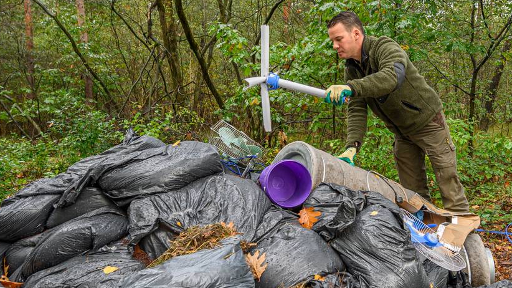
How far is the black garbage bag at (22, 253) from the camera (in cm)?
243.6
